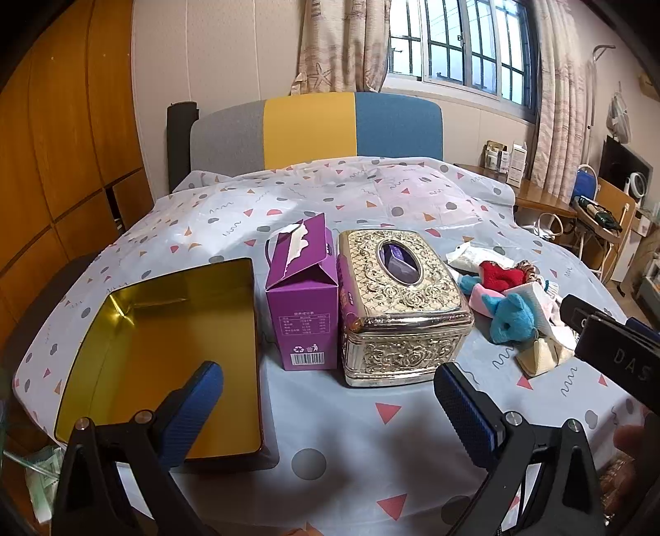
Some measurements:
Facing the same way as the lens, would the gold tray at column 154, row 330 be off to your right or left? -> Left
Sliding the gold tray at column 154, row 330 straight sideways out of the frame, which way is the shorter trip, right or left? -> Left
